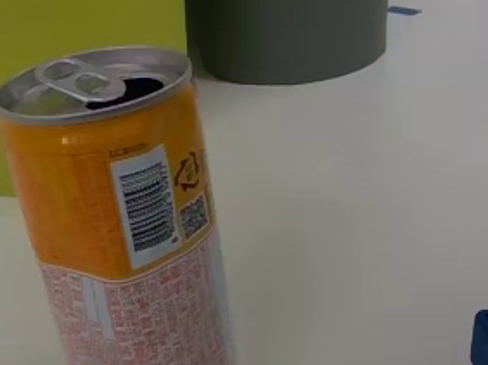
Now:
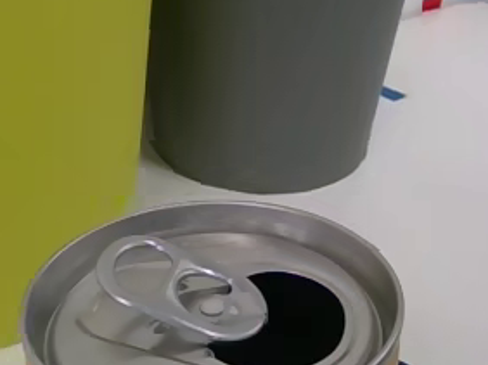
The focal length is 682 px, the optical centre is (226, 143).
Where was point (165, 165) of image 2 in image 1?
[210, 76]
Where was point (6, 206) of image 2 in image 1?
hidden
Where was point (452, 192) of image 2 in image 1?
[457, 68]
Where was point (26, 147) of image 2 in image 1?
[92, 13]
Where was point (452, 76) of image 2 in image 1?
out of view
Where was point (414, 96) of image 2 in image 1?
[428, 12]
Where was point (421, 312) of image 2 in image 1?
[423, 139]
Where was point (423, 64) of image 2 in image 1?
out of view
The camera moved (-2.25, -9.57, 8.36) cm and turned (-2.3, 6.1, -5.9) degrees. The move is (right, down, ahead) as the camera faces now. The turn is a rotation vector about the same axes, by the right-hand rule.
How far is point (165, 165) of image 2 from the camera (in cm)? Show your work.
Match in image 1: (210, 76)
Lens distortion: small
Corrected for the turn = (210, 76) rotated by (2.3, -6.1, 5.9) degrees = (145, 43)
Disparity in y = 43 - 165 = -122 px
Pixels from centre = 43 - 143 = -100 px
Depth = (focal length × move down - pixels from centre × move ahead) / disparity = (682 × (-9.57) - (-100) × 8.36) / (-122) = (-6526.74 - (-836)) / (-122) = -5690.74 / (-122) = 46.6 cm
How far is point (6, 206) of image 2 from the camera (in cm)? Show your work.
Match in image 1: hidden, so can't triangulate
Estimated depth ≈ 27.9 cm
